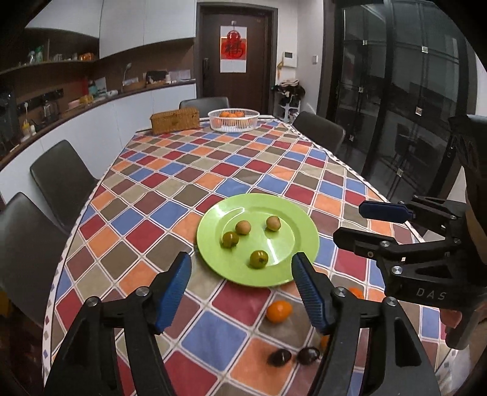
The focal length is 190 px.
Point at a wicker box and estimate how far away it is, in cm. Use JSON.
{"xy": [174, 121], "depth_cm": 83.3}
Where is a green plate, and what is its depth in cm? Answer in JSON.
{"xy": [283, 271], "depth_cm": 27.2}
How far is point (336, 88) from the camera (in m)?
1.475
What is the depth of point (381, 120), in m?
1.051
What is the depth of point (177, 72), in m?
1.565
